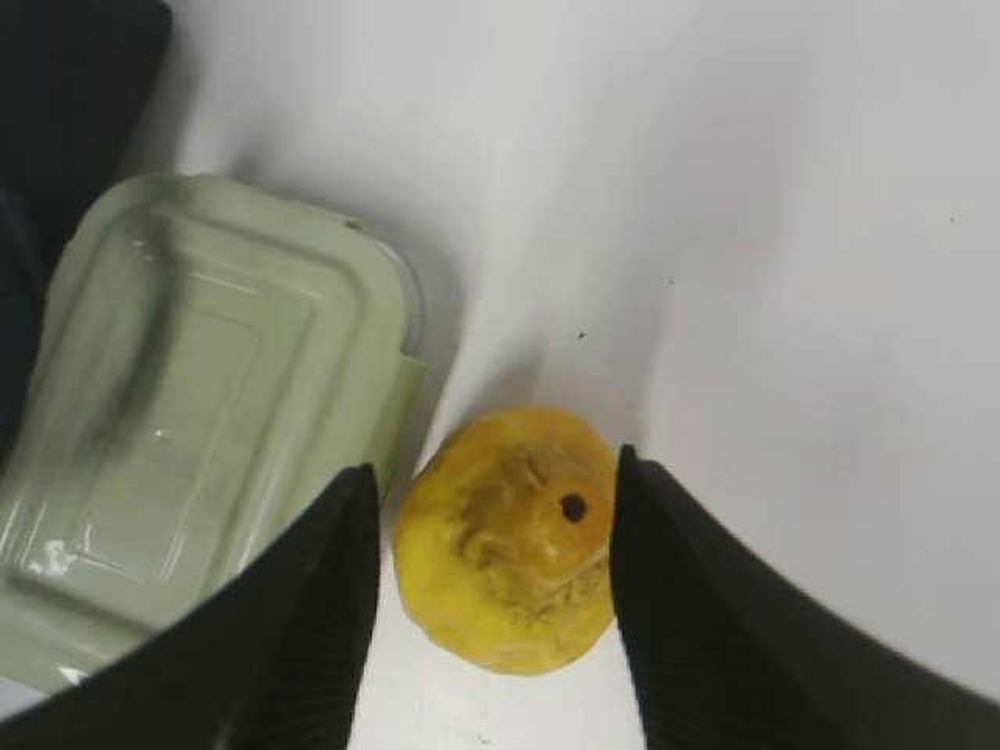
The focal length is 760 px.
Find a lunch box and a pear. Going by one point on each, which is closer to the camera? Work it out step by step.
Lunch box: at (203, 424), depth ≈ 20.7 cm
Pear: at (507, 539), depth ≈ 17.8 cm
Comparison: 17.8 < 20.7
Closer: pear
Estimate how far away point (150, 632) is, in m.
0.200
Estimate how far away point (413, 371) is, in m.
0.214
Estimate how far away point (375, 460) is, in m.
0.207
